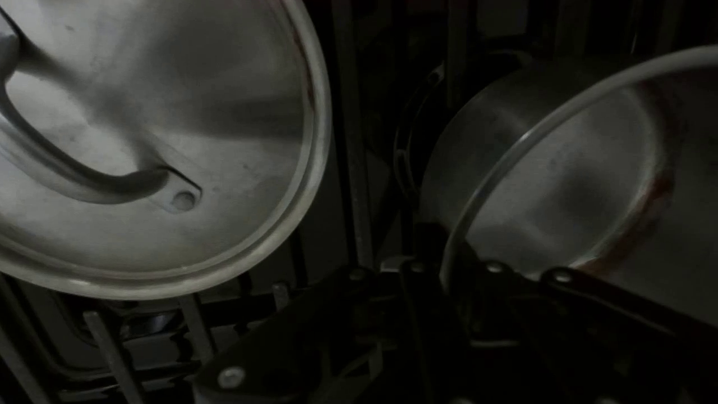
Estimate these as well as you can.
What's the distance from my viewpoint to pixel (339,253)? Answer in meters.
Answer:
~0.240m
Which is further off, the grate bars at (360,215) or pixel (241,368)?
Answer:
the grate bars at (360,215)
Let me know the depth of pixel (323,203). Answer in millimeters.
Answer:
~219mm
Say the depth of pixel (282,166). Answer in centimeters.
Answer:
~19.5cm
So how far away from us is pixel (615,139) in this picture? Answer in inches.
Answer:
~8.4in
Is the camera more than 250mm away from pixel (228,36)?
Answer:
no
